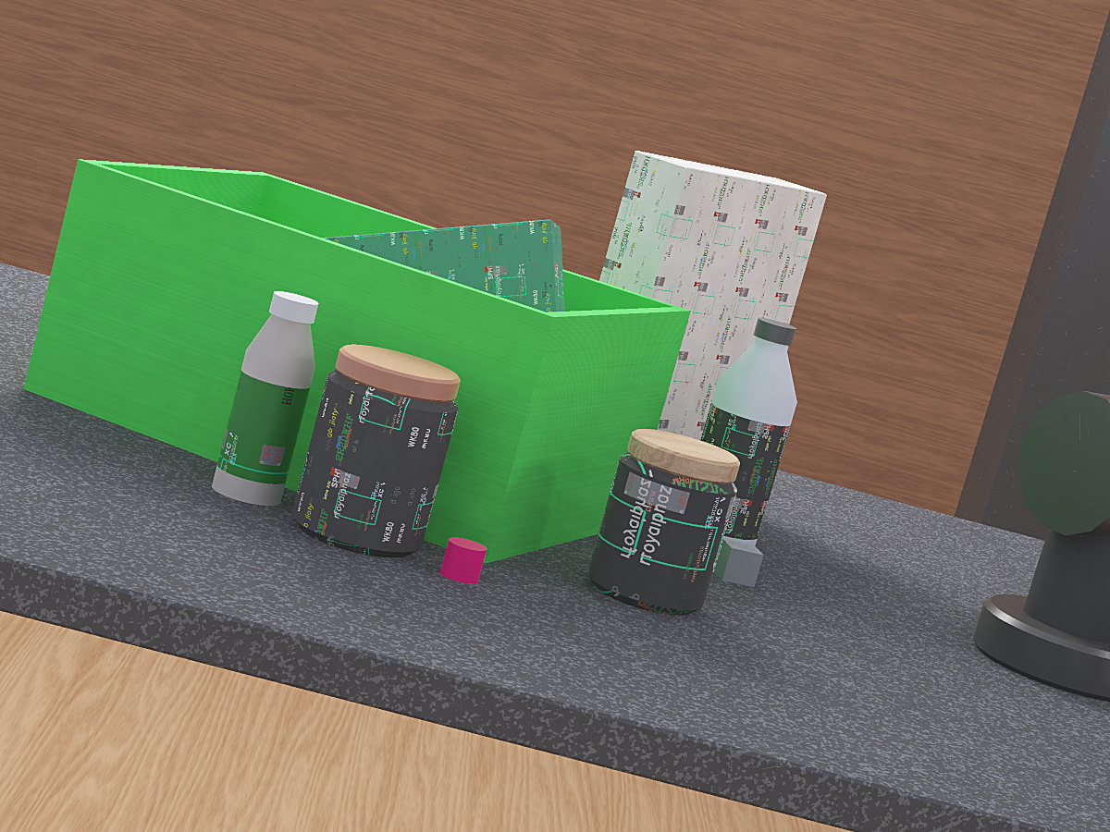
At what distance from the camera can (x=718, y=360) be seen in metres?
1.969

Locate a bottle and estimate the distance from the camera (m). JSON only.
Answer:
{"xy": [754, 422], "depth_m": 1.829}

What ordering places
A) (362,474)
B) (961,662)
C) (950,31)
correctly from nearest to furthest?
(362,474)
(961,662)
(950,31)

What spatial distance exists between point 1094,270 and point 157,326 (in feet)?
5.020

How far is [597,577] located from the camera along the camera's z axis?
64.14 inches

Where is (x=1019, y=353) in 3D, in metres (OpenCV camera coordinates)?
(0.570, -0.077, 3.021)

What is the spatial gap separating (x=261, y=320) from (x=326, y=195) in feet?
0.917

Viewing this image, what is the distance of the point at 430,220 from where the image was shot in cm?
472.8

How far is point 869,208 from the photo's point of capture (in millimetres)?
4598

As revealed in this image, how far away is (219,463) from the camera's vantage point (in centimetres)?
162.0

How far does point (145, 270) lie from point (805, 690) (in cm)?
55.1

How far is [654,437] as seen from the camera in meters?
1.630

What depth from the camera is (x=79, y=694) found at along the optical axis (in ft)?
10.381

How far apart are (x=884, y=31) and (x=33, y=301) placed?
2.735m

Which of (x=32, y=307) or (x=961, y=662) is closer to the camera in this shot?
(x=961, y=662)

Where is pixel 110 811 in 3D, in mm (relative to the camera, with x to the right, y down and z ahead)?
(-507, 451, 2807)

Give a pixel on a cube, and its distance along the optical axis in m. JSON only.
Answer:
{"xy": [738, 563], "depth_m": 1.765}

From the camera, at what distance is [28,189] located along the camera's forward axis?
484.3cm

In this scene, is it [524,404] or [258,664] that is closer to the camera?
[258,664]
